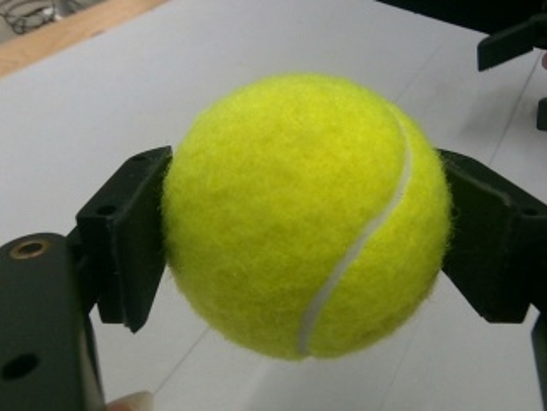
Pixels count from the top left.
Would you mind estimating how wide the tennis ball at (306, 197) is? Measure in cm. 6.4 cm
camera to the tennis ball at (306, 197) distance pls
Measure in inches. 2.7 in
